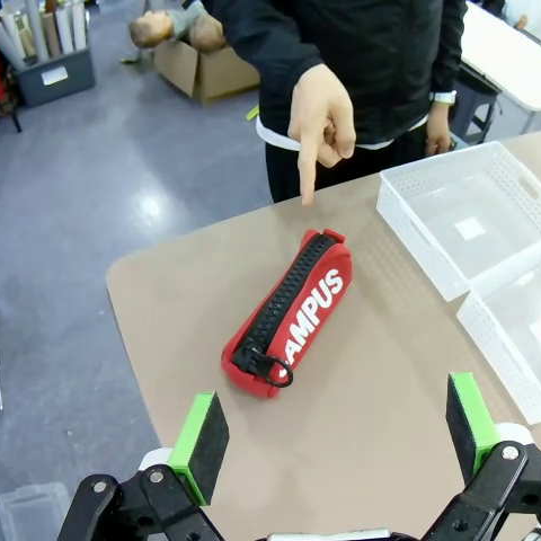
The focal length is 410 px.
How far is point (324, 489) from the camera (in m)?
0.418
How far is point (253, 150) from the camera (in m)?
2.003
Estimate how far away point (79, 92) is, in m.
2.228
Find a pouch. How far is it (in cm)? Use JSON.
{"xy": [286, 315], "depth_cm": 42.8}
